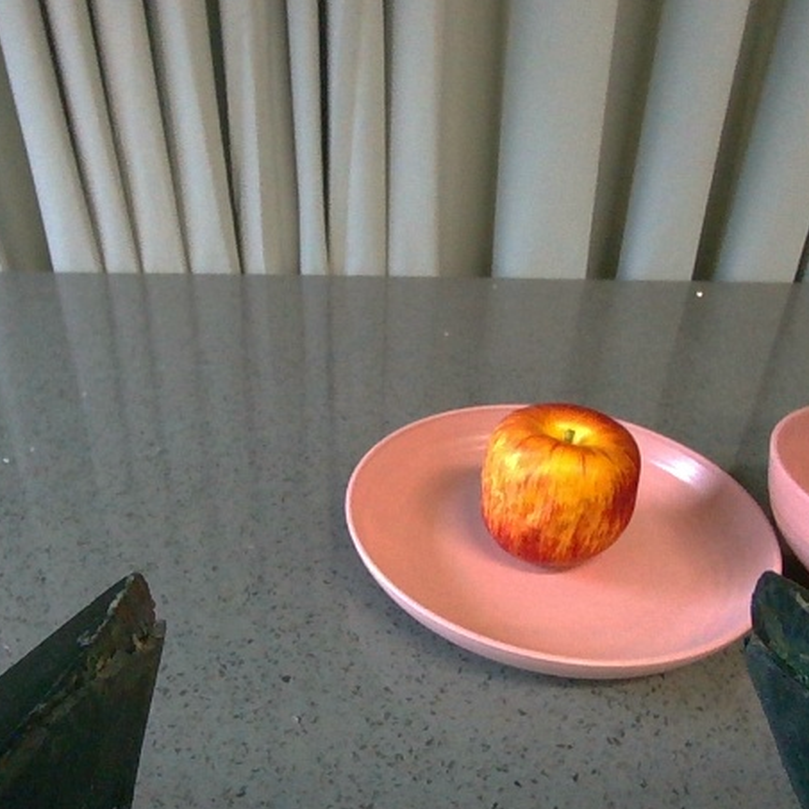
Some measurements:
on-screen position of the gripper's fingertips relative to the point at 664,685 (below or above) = above
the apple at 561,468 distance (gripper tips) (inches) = 8
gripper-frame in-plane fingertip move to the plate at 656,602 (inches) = right by 4, down by 6
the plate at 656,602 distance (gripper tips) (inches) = 9
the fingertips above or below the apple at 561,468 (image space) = below
